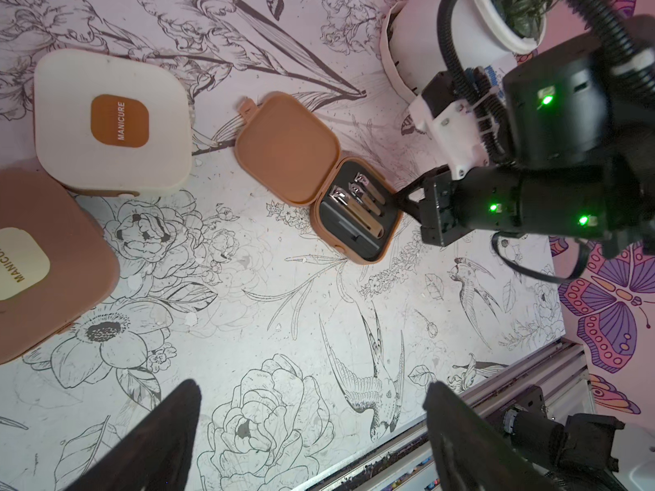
| TCP vertical move in camera frame for the shut tan case at column 21, row 204 | up |
| the shut tan case at column 21, row 204 L-R distance from jaws (mm) | left 209 |
| the shut tan case at column 21, row 204 forward separation from the fingertips along the approach axis (mm) | 123 |
